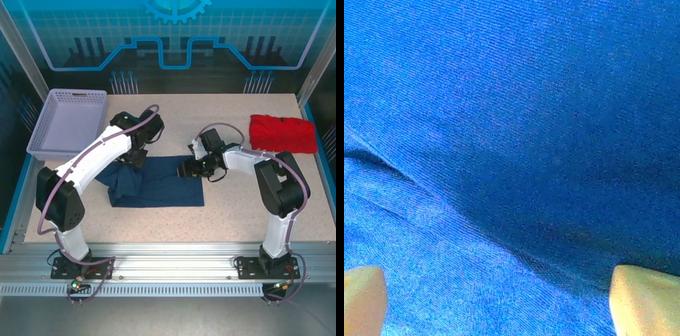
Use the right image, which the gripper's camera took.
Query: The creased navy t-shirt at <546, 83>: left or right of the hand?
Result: Right for the creased navy t-shirt at <546, 83>.
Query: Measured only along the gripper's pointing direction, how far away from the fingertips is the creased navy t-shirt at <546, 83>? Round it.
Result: Still 0.03 m.
